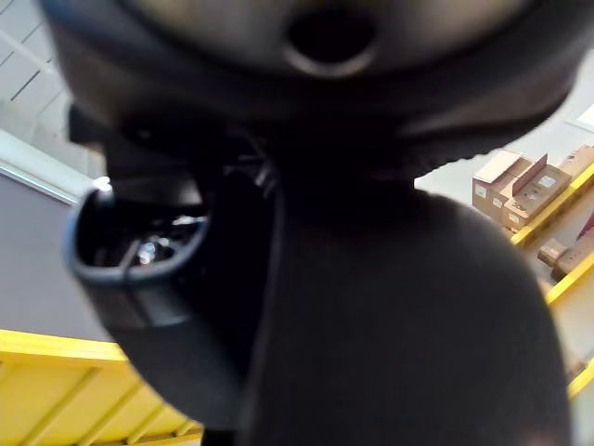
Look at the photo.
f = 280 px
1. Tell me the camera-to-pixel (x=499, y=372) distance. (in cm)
4.6
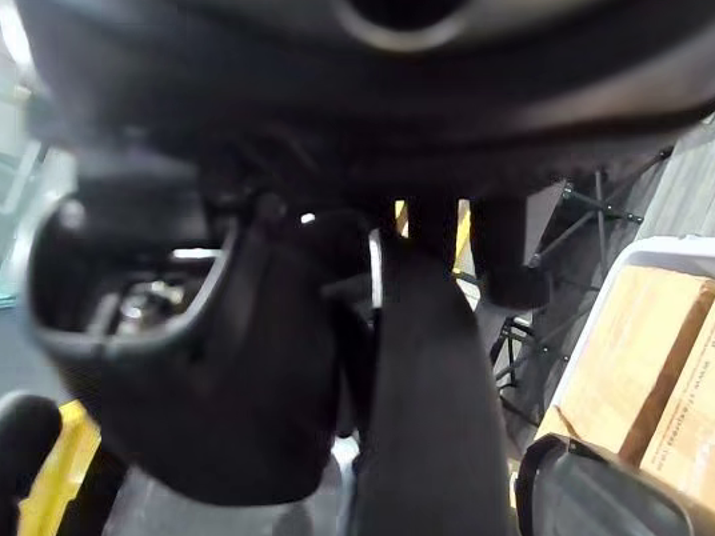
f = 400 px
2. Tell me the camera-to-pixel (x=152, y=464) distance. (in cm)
6.1
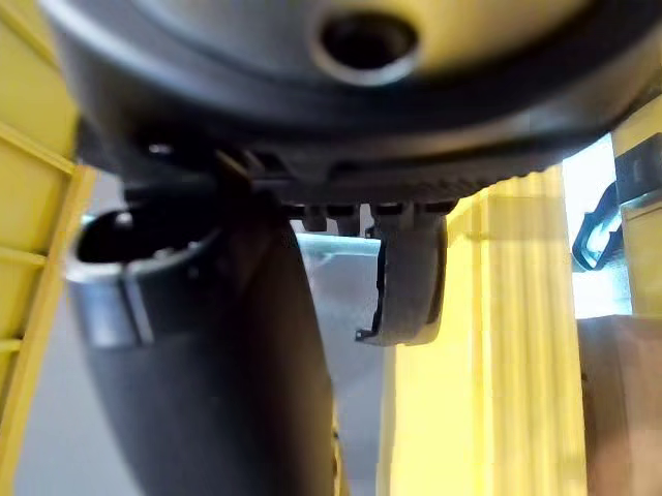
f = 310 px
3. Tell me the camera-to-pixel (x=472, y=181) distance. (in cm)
6.5
